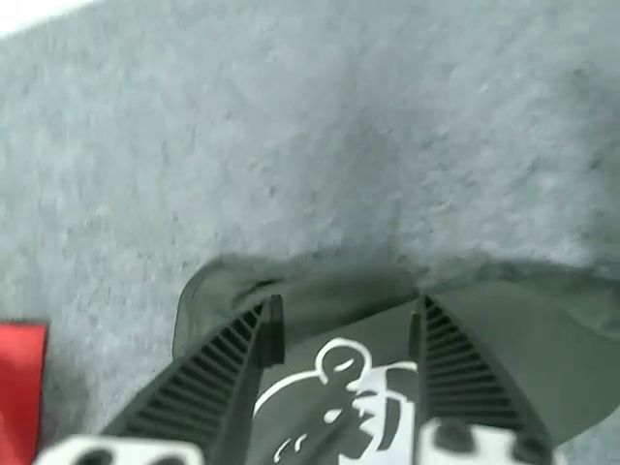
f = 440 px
Prompt: Is point (140, 352) more than 20 cm from where the picture was taken? (yes/no)
Response: yes

Prompt: Is point (581, 106) more than 70 cm from where the picture was taken? (yes/no)
Response: no

Prompt: Is point (219, 79) more than 65 cm from where the picture was taken? (yes/no)
Response: no

Prompt: Is point (566, 375) more than 13 cm from where the picture was taken? (yes/no)
Response: yes

Prompt: Is point (322, 308) more than 70 cm from where the picture was taken? (yes/no)
Response: no

Prompt: Is point (404, 224) more than 50 cm from where the picture was taken? (yes/no)
Response: no

Prompt: If you measured straight from point (404, 224) to point (321, 173) with a ruler, what would you get?
Response: roughly 6.7 cm

